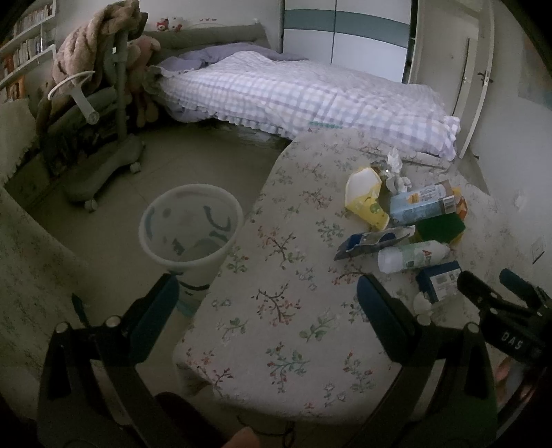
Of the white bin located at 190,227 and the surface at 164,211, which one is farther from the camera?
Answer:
white bin located at 190,227
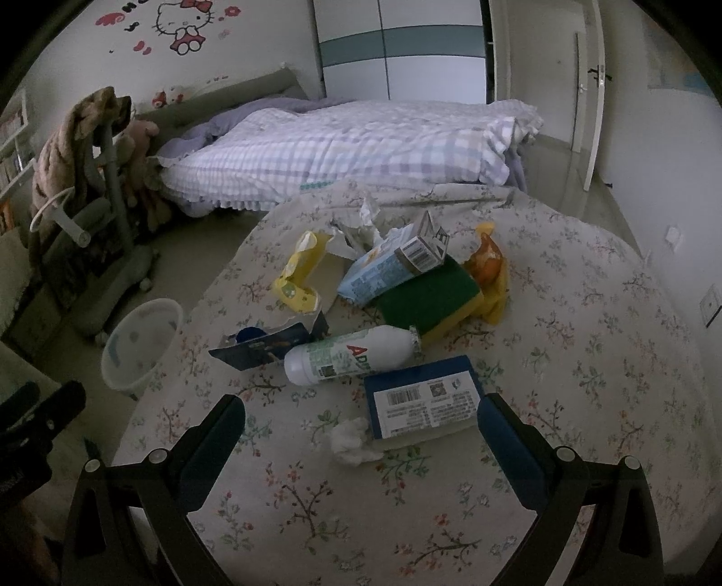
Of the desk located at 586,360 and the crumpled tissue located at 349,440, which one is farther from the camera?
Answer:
desk
